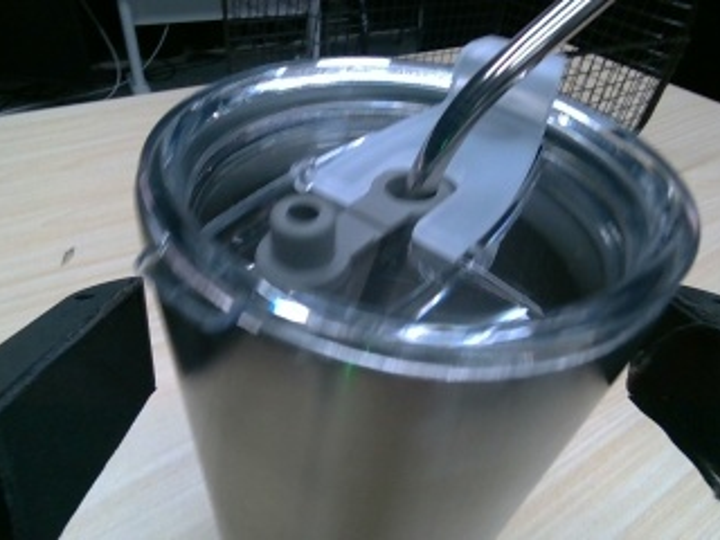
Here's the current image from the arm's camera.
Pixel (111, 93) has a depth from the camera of 1824 millimetres.
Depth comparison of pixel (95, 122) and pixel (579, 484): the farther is pixel (95, 122).
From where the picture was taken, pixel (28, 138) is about 389 millimetres away.
